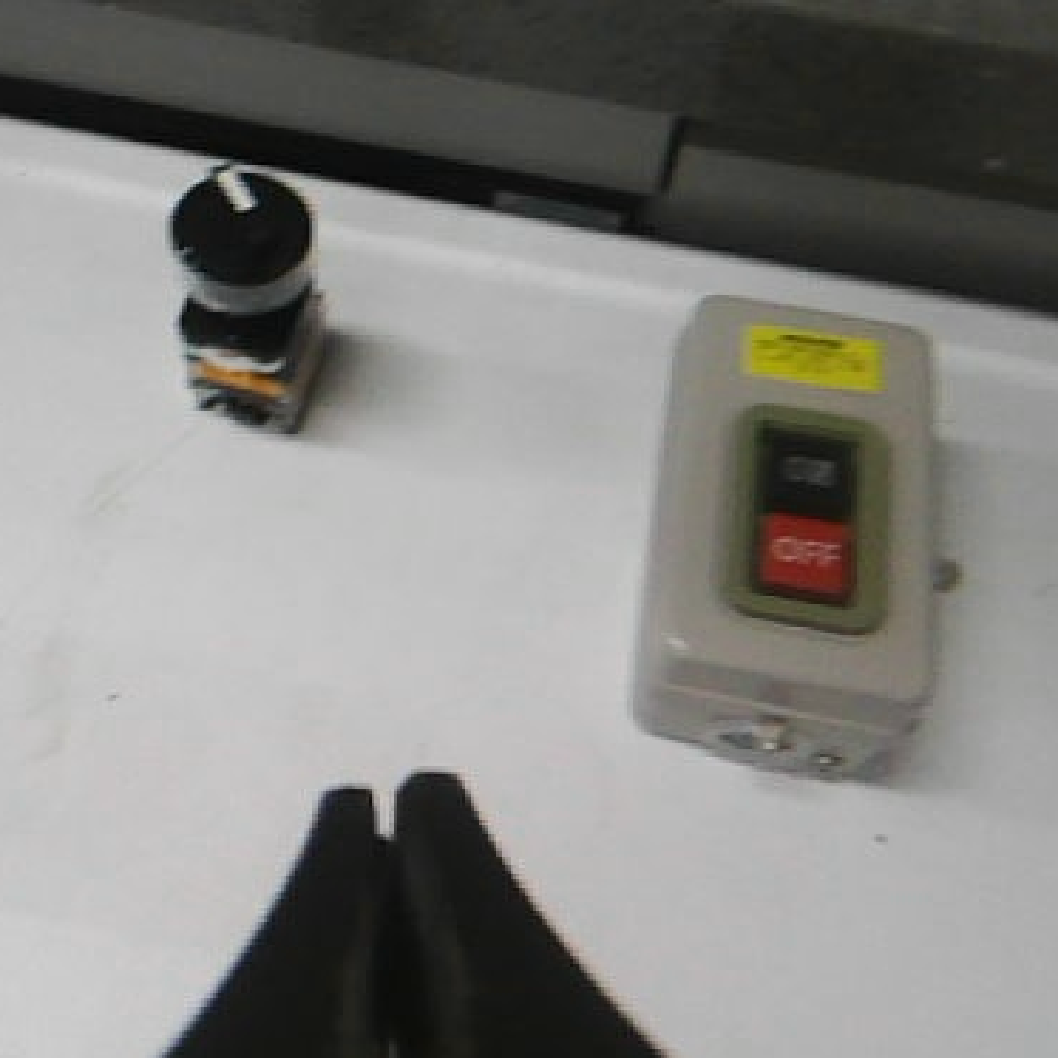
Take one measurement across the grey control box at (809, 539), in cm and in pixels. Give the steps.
Real span ≈ 6.0 cm
Opposite edges: (652, 519), (934, 555)
Span in pixels = √((934 - 652)² + (555 - 519)²) = 284 px
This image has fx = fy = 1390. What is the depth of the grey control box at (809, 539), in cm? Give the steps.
Depth = focal length · real span / span in pixels = 1390 · 6.0 / 284 = 29.4 cm
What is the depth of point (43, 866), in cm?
31.7
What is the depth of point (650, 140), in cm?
39.1
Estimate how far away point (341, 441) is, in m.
0.374
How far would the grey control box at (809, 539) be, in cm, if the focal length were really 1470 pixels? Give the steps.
Depth = focal length · real span / span in pixels = 1470 · 6.0 / 284 = 31.1 cm
